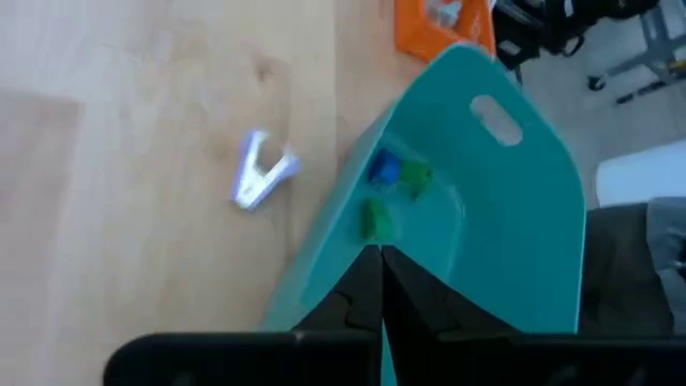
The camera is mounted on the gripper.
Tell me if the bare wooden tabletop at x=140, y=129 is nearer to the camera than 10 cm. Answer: no
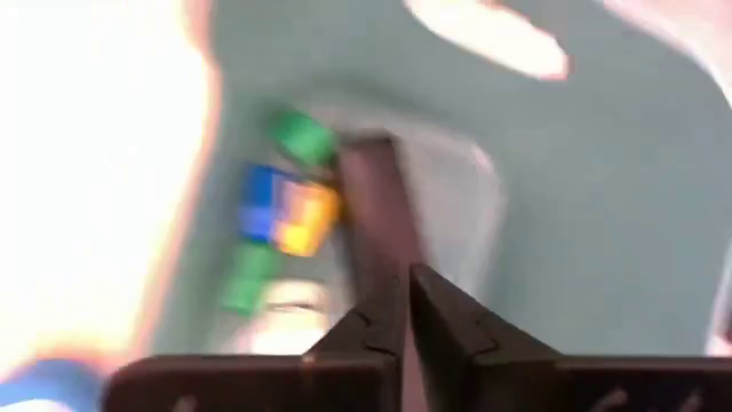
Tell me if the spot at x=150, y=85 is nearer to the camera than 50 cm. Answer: yes
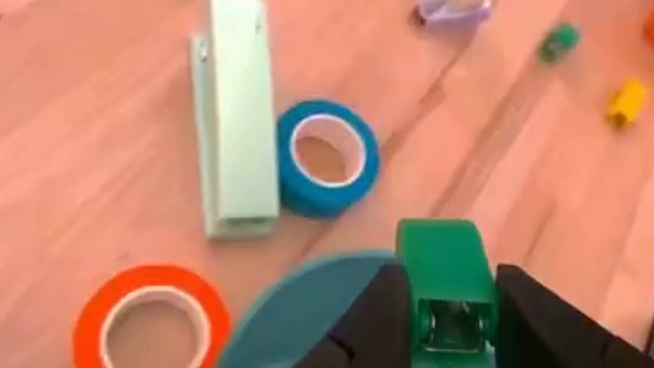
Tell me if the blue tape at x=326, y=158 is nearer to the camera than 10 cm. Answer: no
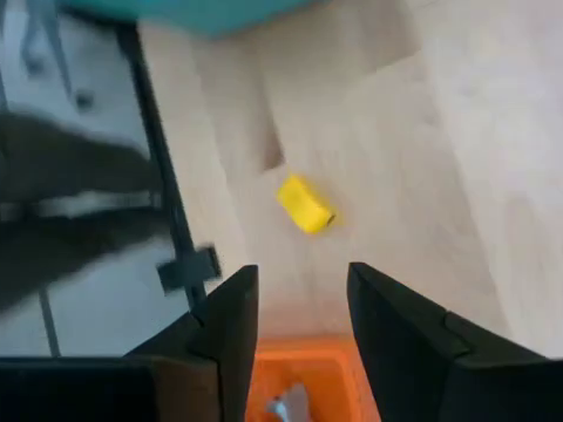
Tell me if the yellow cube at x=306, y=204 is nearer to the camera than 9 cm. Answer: no
